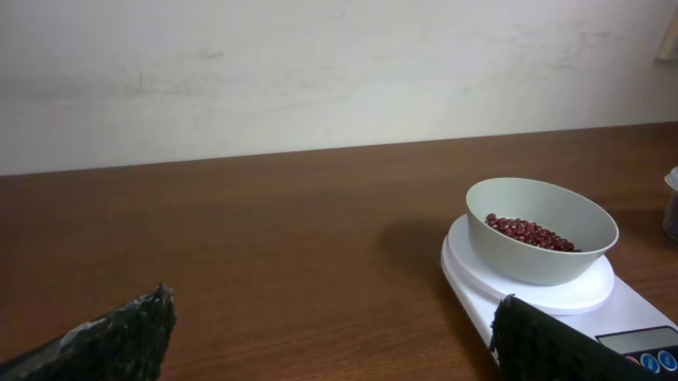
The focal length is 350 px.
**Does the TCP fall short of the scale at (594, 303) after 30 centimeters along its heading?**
No.

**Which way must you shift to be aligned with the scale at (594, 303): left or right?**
Right.

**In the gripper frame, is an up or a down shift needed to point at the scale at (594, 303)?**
Down.

